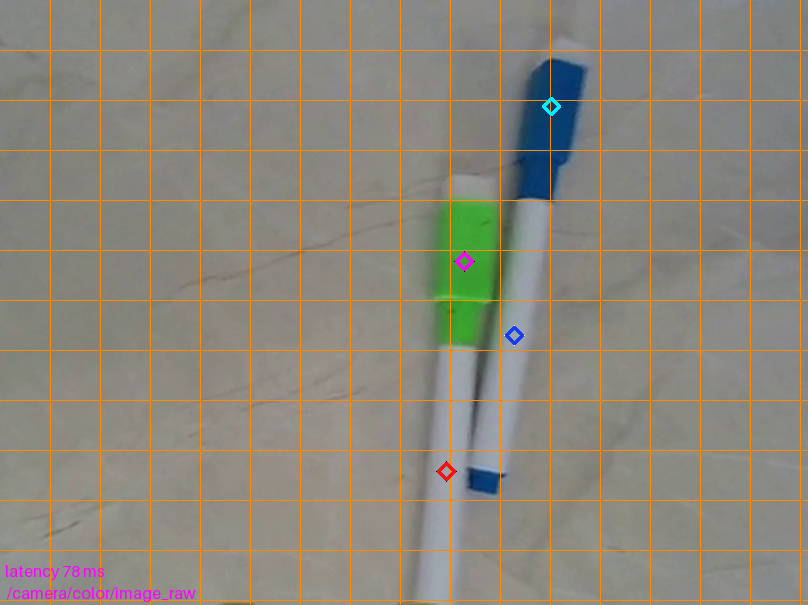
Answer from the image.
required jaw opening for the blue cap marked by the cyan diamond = 1.4 centimetres
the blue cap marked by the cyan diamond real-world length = 3.4 centimetres
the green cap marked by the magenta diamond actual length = 4.1 centimetres
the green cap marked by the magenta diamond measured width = 1.4 centimetres
